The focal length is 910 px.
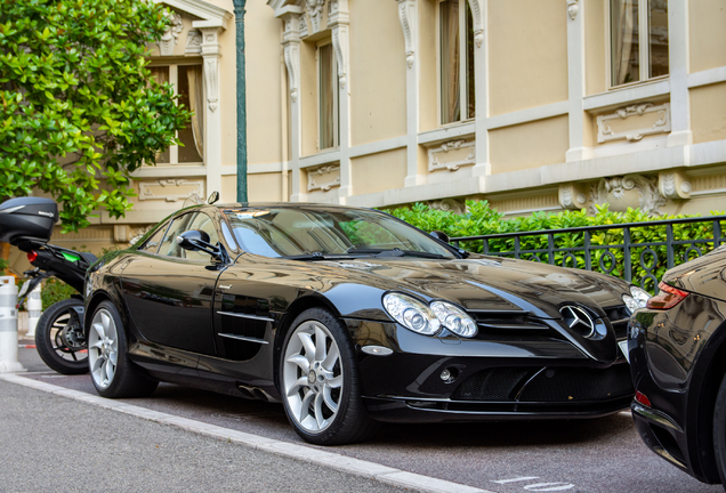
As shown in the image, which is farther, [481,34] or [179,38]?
[179,38]

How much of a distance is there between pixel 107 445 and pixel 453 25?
36.3 ft

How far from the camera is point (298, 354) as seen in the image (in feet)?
16.5

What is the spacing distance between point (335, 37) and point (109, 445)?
12559 millimetres

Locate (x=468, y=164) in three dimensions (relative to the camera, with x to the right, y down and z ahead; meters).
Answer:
(1.60, -1.23, 13.75)

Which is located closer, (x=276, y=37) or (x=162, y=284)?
(x=162, y=284)

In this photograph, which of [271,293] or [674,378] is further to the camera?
[271,293]

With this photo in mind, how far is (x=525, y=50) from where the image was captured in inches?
500

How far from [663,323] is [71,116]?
15.0 m

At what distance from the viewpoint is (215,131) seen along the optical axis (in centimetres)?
1884

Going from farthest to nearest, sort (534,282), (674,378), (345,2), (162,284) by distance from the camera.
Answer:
1. (345,2)
2. (162,284)
3. (534,282)
4. (674,378)

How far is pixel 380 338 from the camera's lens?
455cm

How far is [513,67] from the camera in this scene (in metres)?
12.9

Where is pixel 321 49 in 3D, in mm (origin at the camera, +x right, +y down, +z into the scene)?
(-826, -3905, 18031)

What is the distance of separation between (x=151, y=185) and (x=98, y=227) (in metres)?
1.48

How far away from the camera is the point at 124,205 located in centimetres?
1761

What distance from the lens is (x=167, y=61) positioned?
19.3m

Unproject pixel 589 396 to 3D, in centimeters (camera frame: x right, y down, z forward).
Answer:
(114, 75, 457)

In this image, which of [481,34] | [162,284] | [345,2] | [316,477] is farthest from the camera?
[345,2]

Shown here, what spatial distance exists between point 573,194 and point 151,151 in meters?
9.31

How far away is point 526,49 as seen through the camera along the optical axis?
12.7 m

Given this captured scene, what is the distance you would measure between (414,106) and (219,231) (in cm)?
901

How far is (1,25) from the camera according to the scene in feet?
51.3
